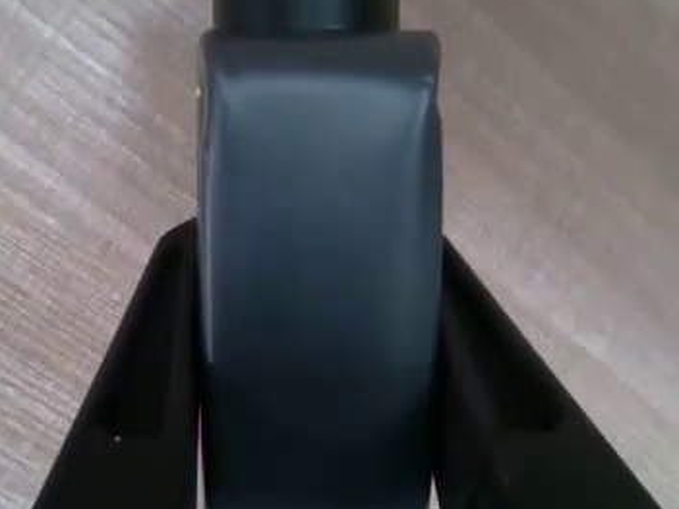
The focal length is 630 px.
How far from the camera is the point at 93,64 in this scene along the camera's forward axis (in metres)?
0.15

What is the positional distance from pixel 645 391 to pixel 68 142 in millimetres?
204

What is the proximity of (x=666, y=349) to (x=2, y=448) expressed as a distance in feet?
0.70

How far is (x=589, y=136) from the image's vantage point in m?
0.21

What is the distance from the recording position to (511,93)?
0.653 ft

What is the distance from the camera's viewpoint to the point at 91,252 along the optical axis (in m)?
0.15

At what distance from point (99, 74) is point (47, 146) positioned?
0.02 m

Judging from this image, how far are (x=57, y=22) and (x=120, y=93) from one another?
0.073 feet

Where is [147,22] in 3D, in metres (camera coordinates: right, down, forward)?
(-0.048, -0.059, 0.155)

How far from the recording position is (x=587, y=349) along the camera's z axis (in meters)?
0.22

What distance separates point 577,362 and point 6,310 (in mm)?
177

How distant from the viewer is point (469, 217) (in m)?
0.20

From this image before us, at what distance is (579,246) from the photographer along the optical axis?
0.21 meters

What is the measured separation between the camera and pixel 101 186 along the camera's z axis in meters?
0.15

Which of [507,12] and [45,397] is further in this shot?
[507,12]

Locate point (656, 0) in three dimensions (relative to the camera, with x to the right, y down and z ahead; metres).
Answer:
(0.098, -0.079, 0.217)

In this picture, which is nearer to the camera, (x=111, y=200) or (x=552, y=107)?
(x=111, y=200)

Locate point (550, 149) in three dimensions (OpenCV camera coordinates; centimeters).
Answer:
(6.4, -3.2, 20.6)

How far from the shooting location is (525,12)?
198 millimetres

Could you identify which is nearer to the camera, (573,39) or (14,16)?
(14,16)

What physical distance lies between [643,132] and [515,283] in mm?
65
